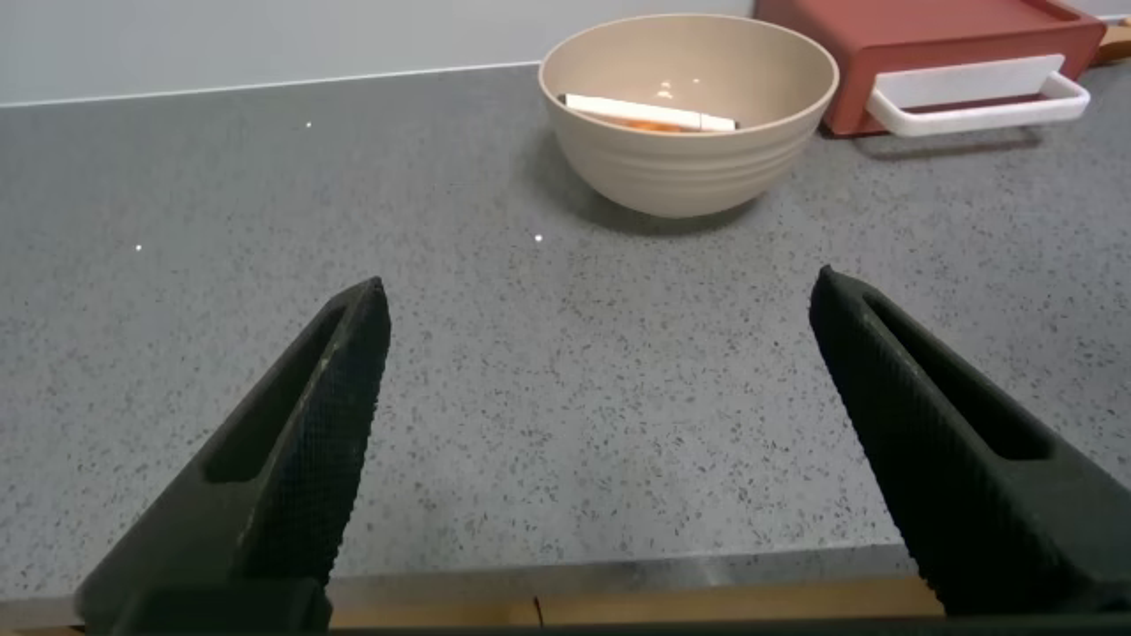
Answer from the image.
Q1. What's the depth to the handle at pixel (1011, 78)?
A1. The camera is 453 mm from the handle at pixel (1011, 78).

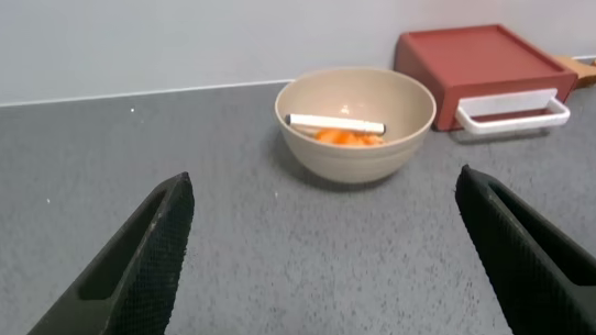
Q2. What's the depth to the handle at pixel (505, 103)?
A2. The camera is 513 mm from the handle at pixel (505, 103).

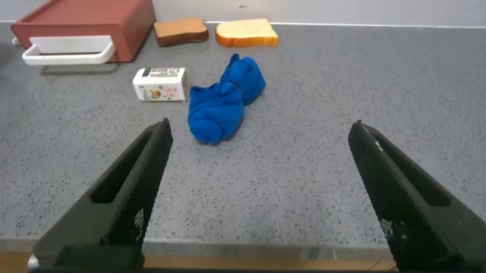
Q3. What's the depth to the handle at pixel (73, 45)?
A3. The camera is 458 mm from the handle at pixel (73, 45).

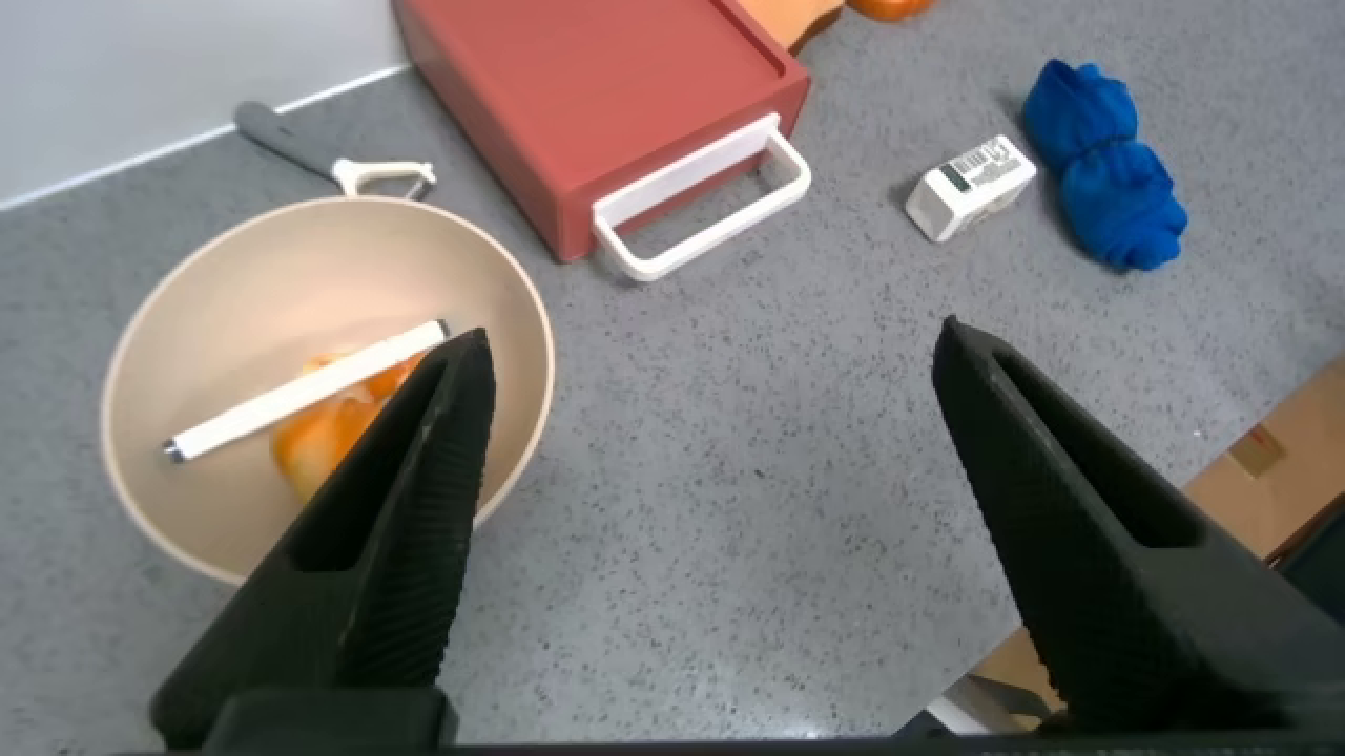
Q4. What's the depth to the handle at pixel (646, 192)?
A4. The camera is 431 mm from the handle at pixel (646, 192).

